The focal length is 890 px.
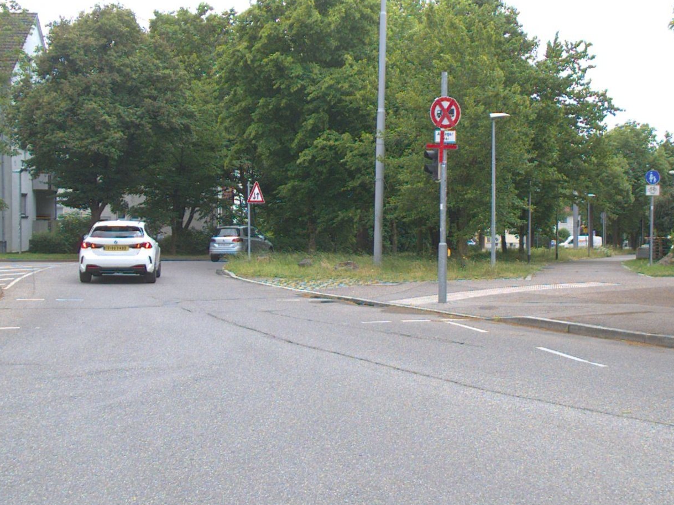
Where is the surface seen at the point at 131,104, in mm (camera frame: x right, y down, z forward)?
(-9557, -6597, 41716)

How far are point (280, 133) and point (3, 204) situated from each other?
21.5 m

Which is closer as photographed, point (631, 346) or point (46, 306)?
point (631, 346)

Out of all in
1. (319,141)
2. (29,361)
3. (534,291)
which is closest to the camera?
(29,361)

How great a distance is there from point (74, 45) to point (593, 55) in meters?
25.3

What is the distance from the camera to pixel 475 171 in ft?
82.0

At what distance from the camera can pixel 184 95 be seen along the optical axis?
1682 inches

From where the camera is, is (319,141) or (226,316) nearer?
(226,316)

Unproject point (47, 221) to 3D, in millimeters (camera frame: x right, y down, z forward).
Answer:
(-19786, -2027, 61294)

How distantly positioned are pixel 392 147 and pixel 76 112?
15821 mm

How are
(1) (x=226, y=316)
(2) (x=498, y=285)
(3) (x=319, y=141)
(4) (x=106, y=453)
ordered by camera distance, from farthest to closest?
(3) (x=319, y=141) → (2) (x=498, y=285) → (1) (x=226, y=316) → (4) (x=106, y=453)

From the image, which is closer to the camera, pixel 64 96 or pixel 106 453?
pixel 106 453

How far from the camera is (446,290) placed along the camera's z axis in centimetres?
1877

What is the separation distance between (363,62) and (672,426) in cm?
2745

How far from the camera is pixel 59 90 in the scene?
40.5 m

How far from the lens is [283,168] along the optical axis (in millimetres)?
33379

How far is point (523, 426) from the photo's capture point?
669 centimetres

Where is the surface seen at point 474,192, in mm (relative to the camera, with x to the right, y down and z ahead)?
(3832, -1597, 24774)

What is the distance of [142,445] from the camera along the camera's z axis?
6.12 metres

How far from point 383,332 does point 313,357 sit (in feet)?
9.23

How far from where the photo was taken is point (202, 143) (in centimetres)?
4740

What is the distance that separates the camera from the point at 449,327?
13.3 metres

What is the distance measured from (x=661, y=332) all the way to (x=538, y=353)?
7.92ft
